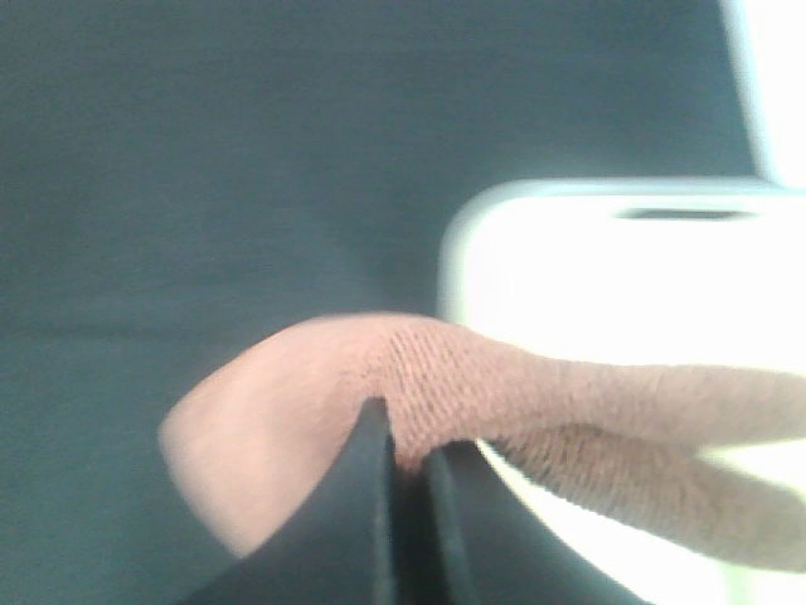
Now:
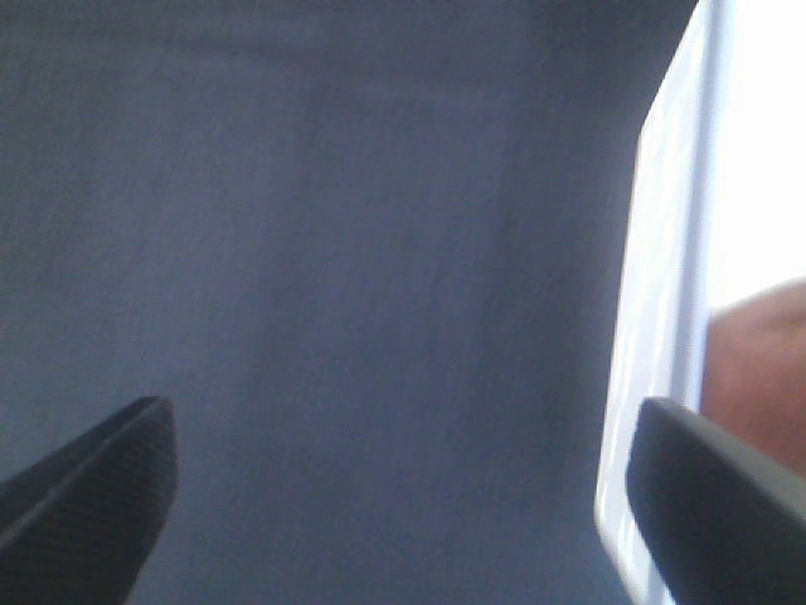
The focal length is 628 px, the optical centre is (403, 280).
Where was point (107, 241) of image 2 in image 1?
out of view
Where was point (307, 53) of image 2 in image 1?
[170, 334]
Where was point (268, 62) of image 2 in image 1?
[134, 346]
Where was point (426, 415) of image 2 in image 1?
out of view
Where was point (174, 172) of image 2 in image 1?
[40, 463]
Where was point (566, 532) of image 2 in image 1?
out of view
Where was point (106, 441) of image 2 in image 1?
on the gripper
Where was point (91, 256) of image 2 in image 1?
out of view
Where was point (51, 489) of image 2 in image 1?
on the gripper
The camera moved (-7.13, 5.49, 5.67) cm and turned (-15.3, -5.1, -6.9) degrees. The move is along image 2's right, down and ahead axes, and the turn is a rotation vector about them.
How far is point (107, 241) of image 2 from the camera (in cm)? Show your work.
Match in image 1: out of view, so can't triangulate
Estimated depth ≈ 48.2 cm
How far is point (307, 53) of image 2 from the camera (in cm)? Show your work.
Match in image 1: (170, 334)
Lens distortion: small
Corrected for the turn = (170, 334) rotated by (15.3, 5.1, 6.9) degrees = (234, 141)
Disparity in y = 141 - 53 = 88 px
Pixels from centre = 141 - 280 = -139 px
Depth = (focal length · move down - pixels from centre · move ahead) / disparity = (628 · 5.49 - (-139) · 5.67) / 88 = (3447.72 - (-788.13)) / 88 = 4235.85 / 88 = 48.1 cm
